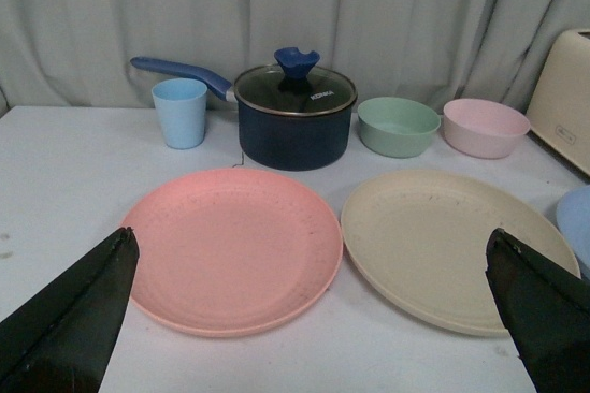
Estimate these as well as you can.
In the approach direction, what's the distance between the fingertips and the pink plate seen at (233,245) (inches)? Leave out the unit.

10.2

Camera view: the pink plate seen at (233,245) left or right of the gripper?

left

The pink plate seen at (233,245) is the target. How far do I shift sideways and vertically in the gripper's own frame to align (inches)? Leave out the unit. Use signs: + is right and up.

[-1.6, -9.9]

